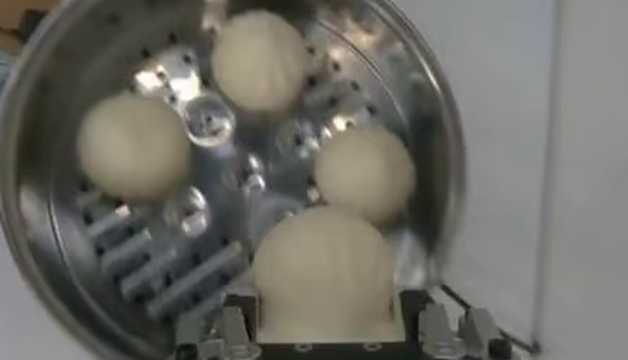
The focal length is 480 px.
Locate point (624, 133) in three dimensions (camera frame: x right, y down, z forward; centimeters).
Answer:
(38.8, -5.8, 60.0)

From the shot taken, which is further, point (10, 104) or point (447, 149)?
point (447, 149)

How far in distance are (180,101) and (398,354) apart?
11.01 inches

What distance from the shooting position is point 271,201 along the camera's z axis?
36.7 centimetres

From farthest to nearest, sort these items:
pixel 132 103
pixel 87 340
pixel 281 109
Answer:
pixel 281 109 > pixel 132 103 > pixel 87 340

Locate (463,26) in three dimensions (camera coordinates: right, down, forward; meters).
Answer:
(0.186, -0.191, 0.599)

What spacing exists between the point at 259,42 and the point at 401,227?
17.3 cm

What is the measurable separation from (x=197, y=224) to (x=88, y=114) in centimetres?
10.9

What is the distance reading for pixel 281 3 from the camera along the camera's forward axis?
375 millimetres

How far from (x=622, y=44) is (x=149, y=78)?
598mm

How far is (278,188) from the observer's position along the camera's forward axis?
0.370 metres

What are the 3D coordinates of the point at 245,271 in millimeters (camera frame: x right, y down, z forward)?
(-52, 68, 355)

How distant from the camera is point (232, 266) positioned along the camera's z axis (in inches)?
13.97

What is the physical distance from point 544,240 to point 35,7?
4.412 feet

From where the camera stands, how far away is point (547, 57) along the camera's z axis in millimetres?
610

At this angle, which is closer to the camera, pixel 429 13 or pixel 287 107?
pixel 287 107

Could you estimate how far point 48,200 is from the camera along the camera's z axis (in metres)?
0.334

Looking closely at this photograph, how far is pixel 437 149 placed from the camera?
34.5cm

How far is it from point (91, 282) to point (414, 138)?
261 mm

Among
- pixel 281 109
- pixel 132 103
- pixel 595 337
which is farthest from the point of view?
pixel 595 337

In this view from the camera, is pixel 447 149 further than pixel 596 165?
No

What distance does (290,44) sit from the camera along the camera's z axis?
35.7 cm

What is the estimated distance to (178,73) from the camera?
0.379 meters
